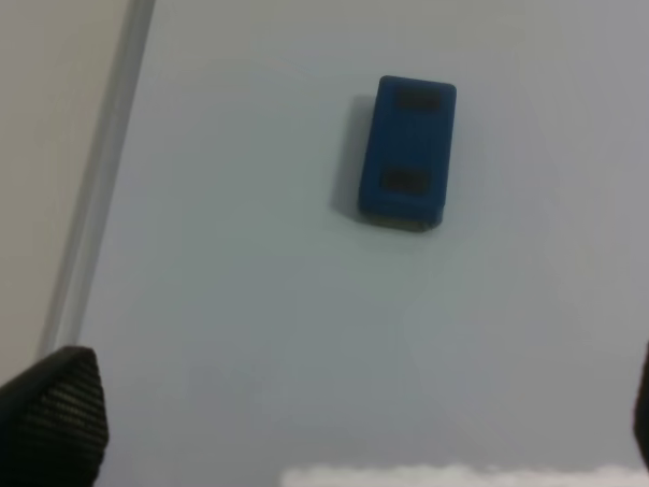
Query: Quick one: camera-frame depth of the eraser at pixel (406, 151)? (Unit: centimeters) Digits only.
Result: 43.0
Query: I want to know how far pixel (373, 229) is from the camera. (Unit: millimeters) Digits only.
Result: 434
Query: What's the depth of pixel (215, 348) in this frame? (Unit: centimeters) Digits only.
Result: 39.8
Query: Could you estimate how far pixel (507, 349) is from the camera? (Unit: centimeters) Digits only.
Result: 39.7
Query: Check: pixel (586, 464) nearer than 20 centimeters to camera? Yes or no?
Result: no
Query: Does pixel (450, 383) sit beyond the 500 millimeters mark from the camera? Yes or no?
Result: no
